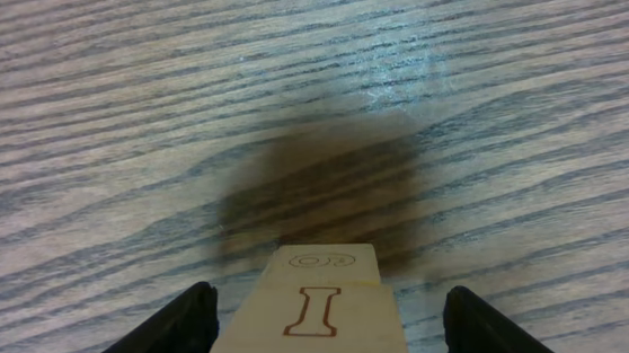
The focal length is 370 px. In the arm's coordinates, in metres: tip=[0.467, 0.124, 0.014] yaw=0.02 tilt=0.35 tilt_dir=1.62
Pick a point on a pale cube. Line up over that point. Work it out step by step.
Pale cube: at (315, 324)
Going straight down, the gripper lands at: (339, 277)
Offset right in the image ≈ -0.004 m
Offset up in the image ≈ 0.010 m, after correcting for the viewing angle (in raw pixels, the point is below the landing spot)
Image right, in the arm's axes = (cos(yaw), sin(yaw)) = (cos(0.02), sin(0.02)) = (1.000, 0.020)
Image up, in the arm's axes = (-sin(yaw), cos(yaw)) = (-0.020, 1.000)
Move = offset right × image right + offset up × image up = -0.004 × (1.000, 0.020) + 0.010 × (-0.020, 1.000) = (-0.004, 0.010) m
Target = tip + move = (0.467, 0.124) + (-0.004, 0.010) = (0.463, 0.134) m
Distance to move = √((-0.004)² + 0.010²) = 0.011 m
Lined up before the move (within 0.02 m)? 0.011 < 0.02, so yes
